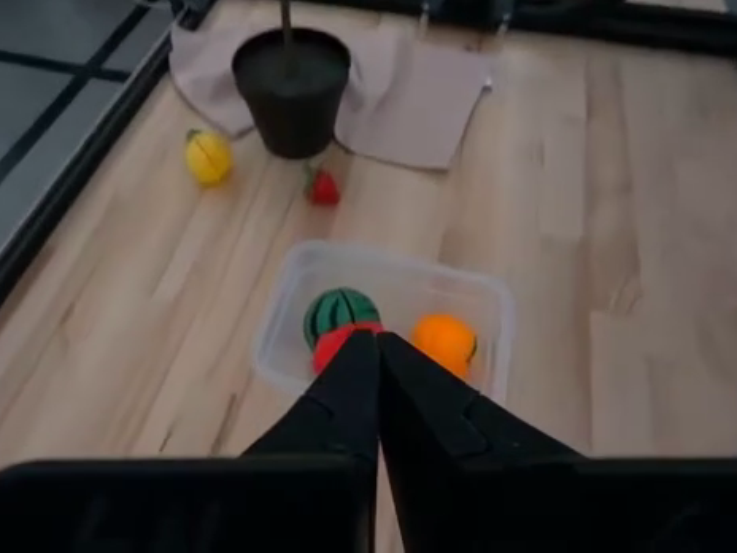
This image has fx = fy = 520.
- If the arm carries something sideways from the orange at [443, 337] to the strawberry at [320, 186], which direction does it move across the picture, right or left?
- Left
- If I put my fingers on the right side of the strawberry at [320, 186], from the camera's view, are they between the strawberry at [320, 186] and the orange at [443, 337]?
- Yes
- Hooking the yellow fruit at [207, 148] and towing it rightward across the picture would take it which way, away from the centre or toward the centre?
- Toward the centre
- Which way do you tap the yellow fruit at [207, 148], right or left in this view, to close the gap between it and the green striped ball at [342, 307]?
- Right
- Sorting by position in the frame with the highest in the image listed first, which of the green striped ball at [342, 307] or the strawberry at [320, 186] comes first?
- The strawberry
